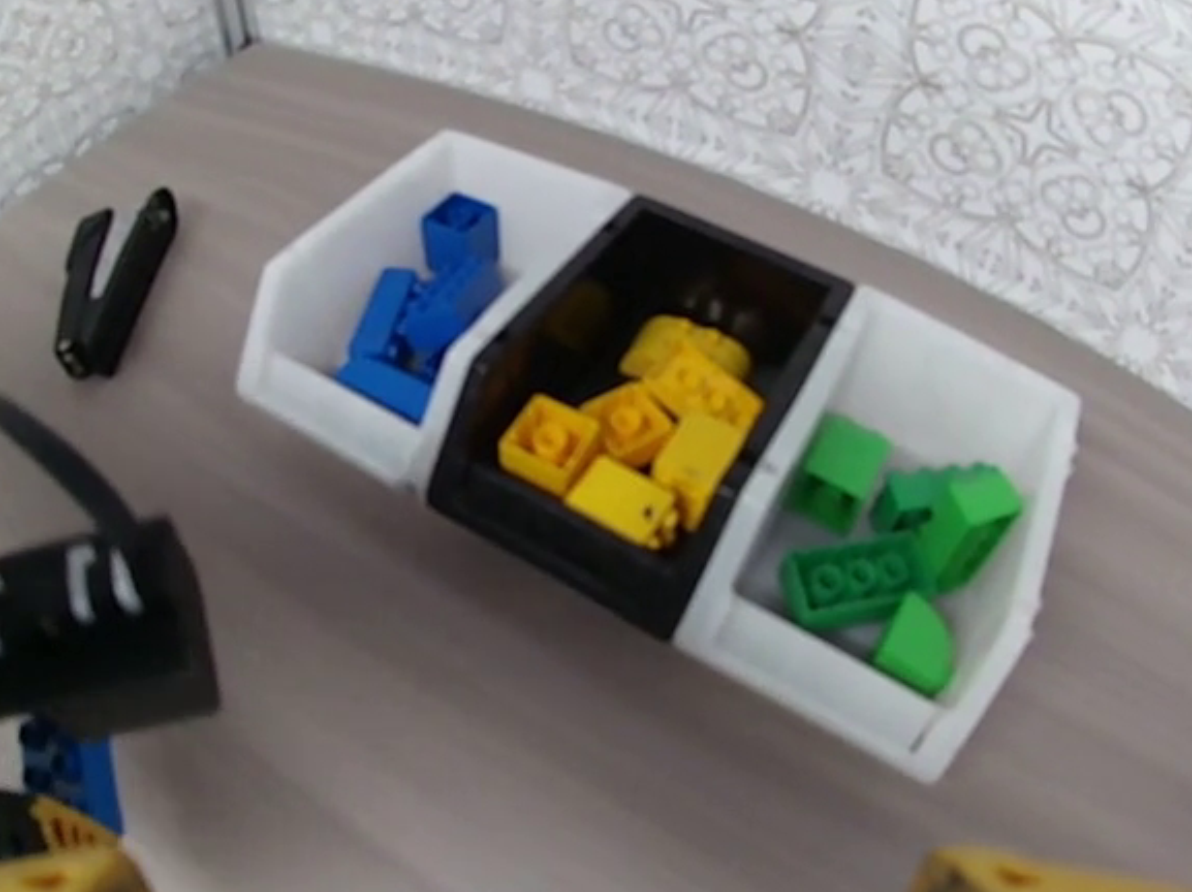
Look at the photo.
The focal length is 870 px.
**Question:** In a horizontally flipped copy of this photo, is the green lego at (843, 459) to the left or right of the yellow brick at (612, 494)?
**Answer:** left

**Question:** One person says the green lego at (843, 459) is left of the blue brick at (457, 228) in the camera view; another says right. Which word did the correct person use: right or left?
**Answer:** right

